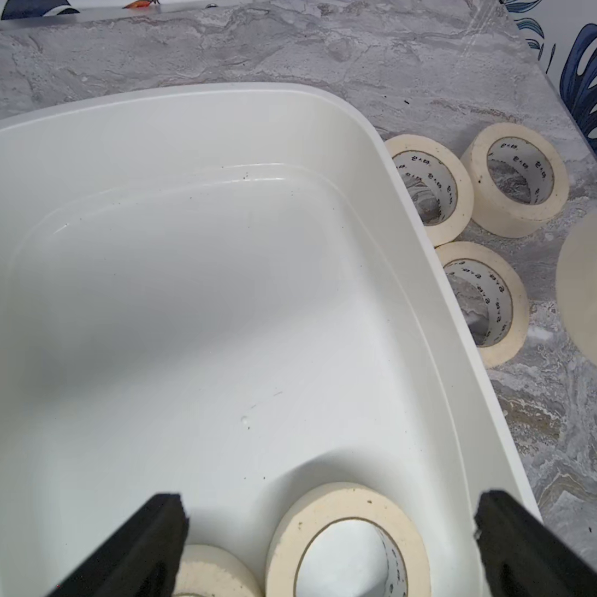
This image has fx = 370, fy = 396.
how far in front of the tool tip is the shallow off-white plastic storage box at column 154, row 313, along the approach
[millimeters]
214 mm
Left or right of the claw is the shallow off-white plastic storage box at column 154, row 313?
Left
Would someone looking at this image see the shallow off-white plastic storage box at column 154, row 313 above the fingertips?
Yes
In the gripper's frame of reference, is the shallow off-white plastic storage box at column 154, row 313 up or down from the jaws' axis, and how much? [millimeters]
Down by 56 mm
